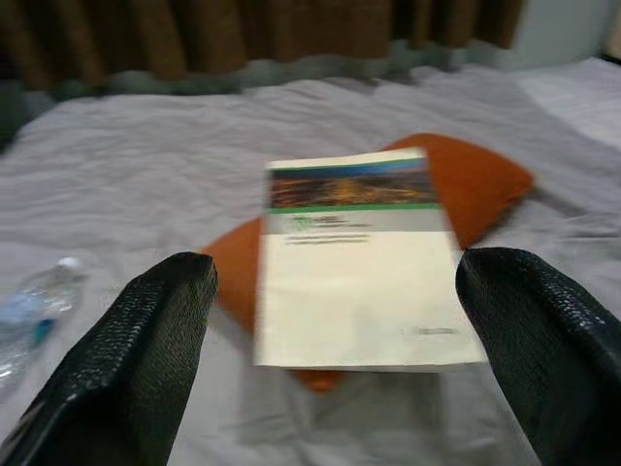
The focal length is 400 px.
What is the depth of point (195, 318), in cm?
8.7
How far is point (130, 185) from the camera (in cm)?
70.2
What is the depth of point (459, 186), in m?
0.488
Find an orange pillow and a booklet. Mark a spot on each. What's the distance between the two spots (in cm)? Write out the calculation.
Orange pillow: pixel (479, 183), depth ≈ 51.2 cm
Booklet: pixel (359, 295), depth ≈ 36.0 cm
Offset across the image ≈ 21.2 cm
Depth offset = 51.2 - 36.0 = 15.2 cm
Total distance = √(offset across the image² + depth offset²) = √(21.2² + 15.2²) = 26.1 cm
